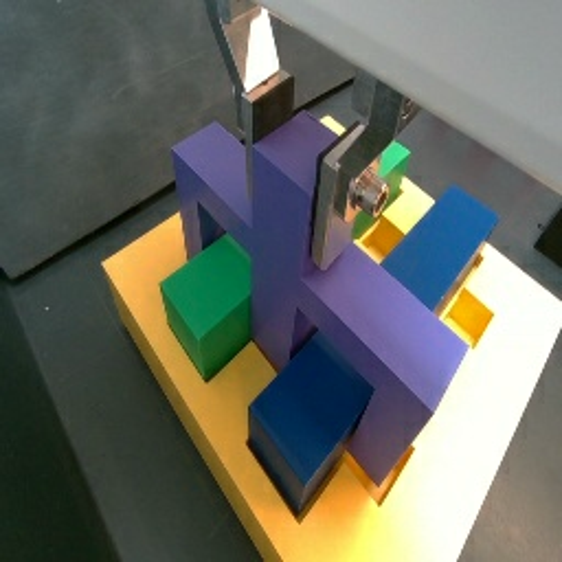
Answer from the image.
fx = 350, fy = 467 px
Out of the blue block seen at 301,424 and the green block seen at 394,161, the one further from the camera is the green block.
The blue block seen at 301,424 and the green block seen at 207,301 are 67 mm apart.
